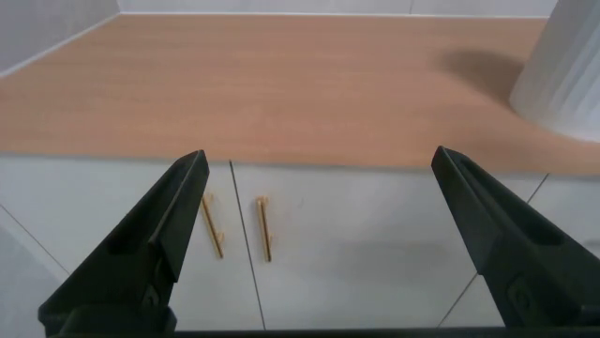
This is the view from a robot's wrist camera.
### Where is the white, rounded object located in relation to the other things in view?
On the brown countertop, at the right

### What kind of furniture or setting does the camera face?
A counter with pale cabinet doors

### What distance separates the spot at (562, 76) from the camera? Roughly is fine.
About 36 cm

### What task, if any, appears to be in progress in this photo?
The gripper appears to be approaching a cabinet, possibly to open it, though the exact task is not certain.

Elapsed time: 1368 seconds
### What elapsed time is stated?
1368 seconds

